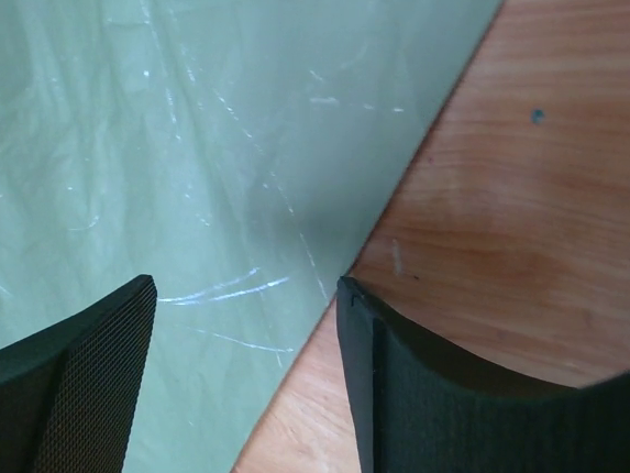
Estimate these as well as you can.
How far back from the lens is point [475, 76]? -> 11.0 cm
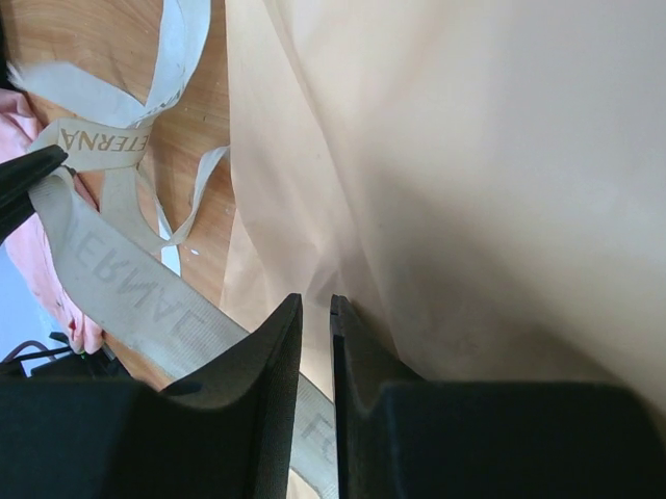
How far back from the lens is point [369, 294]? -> 14.3 cm
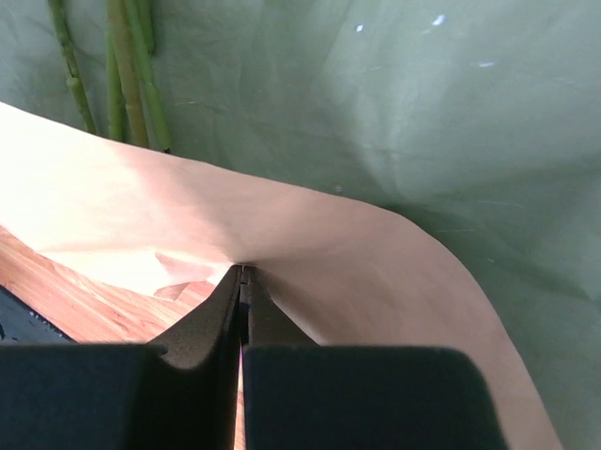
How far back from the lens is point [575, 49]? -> 7.7 cm
